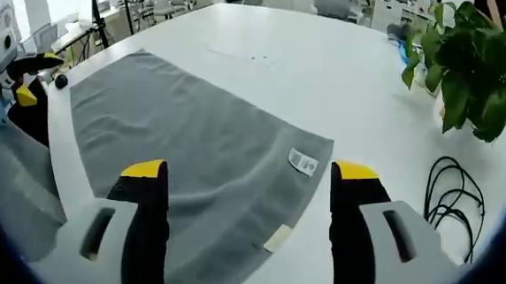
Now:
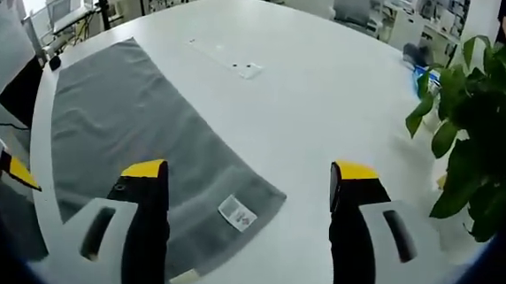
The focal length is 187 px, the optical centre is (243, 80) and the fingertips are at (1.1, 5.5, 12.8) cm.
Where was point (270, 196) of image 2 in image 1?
[322, 143]
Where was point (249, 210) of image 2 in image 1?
[310, 157]
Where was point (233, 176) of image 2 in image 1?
[287, 136]
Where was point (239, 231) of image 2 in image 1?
[309, 176]
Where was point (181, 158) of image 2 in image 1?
[239, 133]
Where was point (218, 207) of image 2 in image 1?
[288, 158]
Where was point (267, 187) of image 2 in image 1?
[317, 137]
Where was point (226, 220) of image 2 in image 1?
[296, 169]
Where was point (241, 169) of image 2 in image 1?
[291, 129]
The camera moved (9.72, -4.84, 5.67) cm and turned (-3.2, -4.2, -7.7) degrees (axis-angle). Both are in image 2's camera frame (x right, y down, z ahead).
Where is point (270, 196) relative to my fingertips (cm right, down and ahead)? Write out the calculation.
Match in image 1: (322, 143)
Lens distortion: too large to triangulate
Estimated depth ≈ 21.2 cm
Right of the camera ≈ 3.5 cm
Down from the camera ≈ 15.4 cm
Offset = (right, down, depth) - fingertips = (3.5, 15.4, 21.2) - (1.1, 5.5, 12.8) = (2.4, 9.9, 8.4) cm
Is that point where the fingertips would close? no
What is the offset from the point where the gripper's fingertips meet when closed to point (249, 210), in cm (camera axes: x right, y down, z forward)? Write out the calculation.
Match in image 1: (310, 157)
Lens distortion: too large to triangulate
Estimated depth ≈ 19.7 cm
Right of the camera ≈ 0.7 cm
Down from the camera ≈ 16.6 cm
Offset = (right, down, depth) - fingertips = (0.7, 16.6, 19.7) - (1.1, 5.5, 12.8) = (-0.4, 11.1, 6.9) cm
Is that point where the fingertips would close? no
